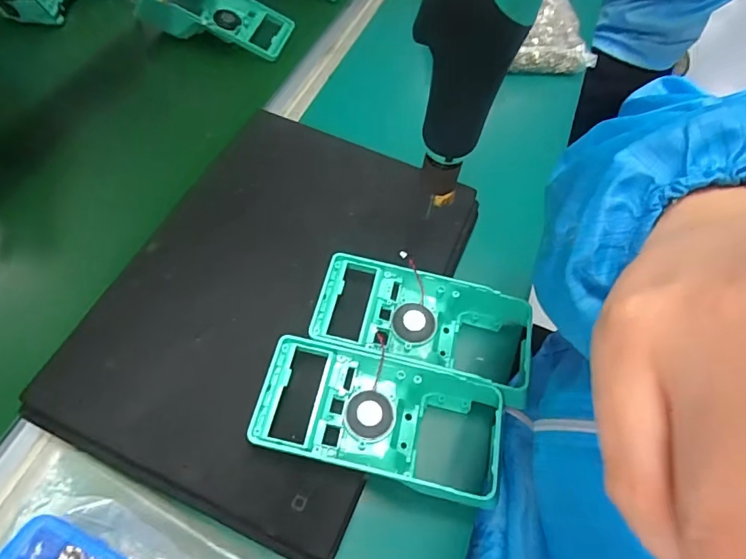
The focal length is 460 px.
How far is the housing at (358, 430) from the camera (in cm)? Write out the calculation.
Opposite edges: (262, 384), (499, 449)
Real size ≈ 17.6 cm
Apparent size = √((499 - 262)² + (449 - 384)²) = 246 px
Distance from the camera = focal length · real size / apparent size = 460 · 17.6 / 246 = 32.9 cm
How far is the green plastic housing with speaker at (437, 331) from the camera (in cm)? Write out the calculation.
Opposite edges: (322, 285), (530, 357)
Real size ≈ 17.8 cm
Apparent size = √((530 - 322)² + (357 - 285)²) = 220 px
Distance from the camera = focal length · real size / apparent size = 460 · 17.8 / 220 = 37.2 cm
